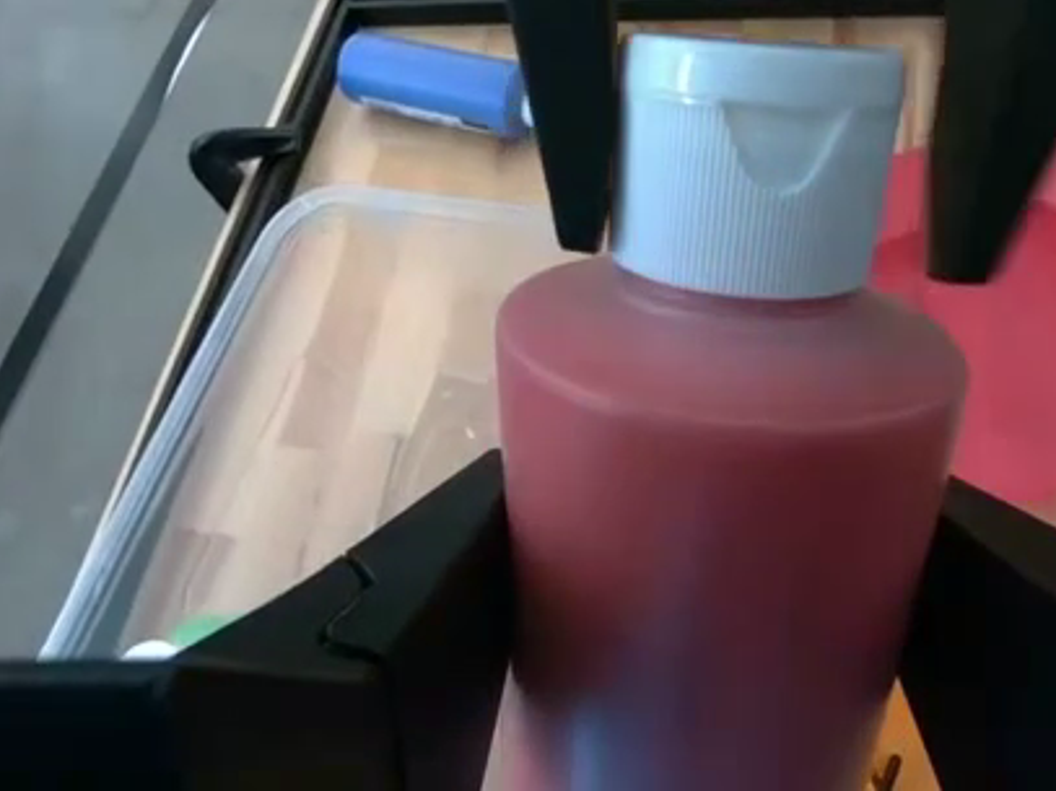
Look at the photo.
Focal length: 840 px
Q1. Would the pink-red paint bottle at 730,481 take up less of the picture if it were relocated to the blue bottle at 432,84's position?
A1. yes

Q2. Turning the photo upside down by flipping it top to bottom, on which side would the white flip cap at 756,156 appear, left or right?
A2. right

Q3. To swap the blue bottle at 432,84 and the pink-red paint bottle at 730,481, which way should someone at the camera slide the blue bottle at 432,84, right or left?
A3. right

Q4. In Hebrew reading order, which of the white flip cap at 756,156 or the blue bottle at 432,84 would be read first?
A4. the white flip cap

Q5. Assuming identical actual sizes, which would cover fewer pixels: the white flip cap at 756,156 or the blue bottle at 432,84?
A5. the blue bottle

